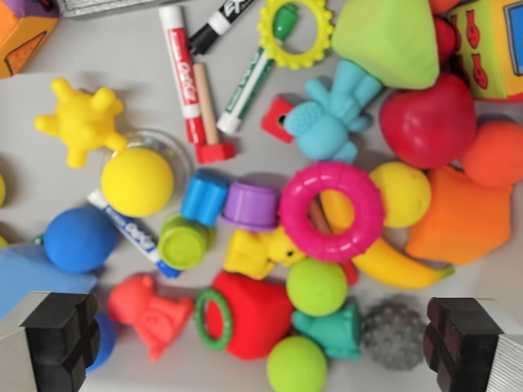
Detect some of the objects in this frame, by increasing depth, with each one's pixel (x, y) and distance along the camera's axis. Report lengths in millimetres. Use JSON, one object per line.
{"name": "red apple toy", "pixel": [431, 127], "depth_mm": 340}
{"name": "red apple toy", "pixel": [446, 37], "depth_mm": 343}
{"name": "yellow spiky toy", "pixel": [84, 122], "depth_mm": 345}
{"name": "yellow ball", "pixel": [136, 182], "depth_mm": 354}
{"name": "red marker", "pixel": [171, 16], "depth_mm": 355}
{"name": "yellow spiky toy", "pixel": [323, 15], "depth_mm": 362}
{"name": "light blue elephant toy", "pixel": [321, 126], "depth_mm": 362}
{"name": "pink ring toy", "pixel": [368, 226], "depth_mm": 362}
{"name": "yellow ball", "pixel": [405, 189], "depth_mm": 367}
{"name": "blue ball", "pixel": [78, 239], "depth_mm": 377}
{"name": "purple cup", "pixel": [252, 208], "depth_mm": 386}
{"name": "blue ball", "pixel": [108, 329], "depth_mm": 409}
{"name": "blue marker", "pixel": [129, 227], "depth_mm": 415}
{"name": "gray spiky ball", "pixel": [393, 332], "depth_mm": 417}
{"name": "yellow banana toy", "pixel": [382, 262], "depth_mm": 418}
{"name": "green ring toy", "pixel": [209, 294], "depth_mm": 438}

